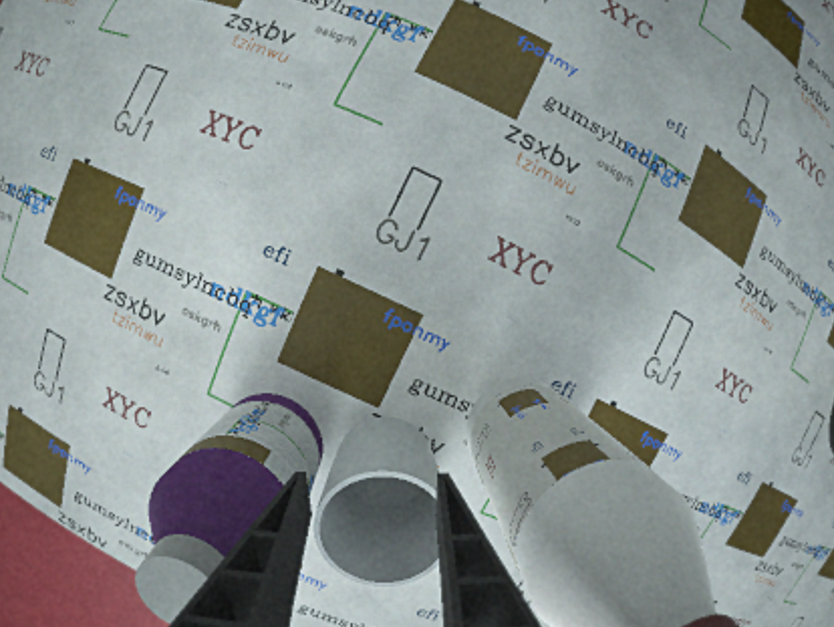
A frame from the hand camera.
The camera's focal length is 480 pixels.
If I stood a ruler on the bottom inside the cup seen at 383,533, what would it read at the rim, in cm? around 6.5 centimeters
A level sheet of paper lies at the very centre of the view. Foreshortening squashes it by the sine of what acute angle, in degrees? around 83°
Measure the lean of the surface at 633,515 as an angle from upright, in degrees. around 23°
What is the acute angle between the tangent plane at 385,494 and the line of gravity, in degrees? around 88°
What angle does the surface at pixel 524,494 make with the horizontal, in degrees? around 90°
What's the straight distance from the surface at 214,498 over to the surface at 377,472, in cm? around 6.2 centimeters
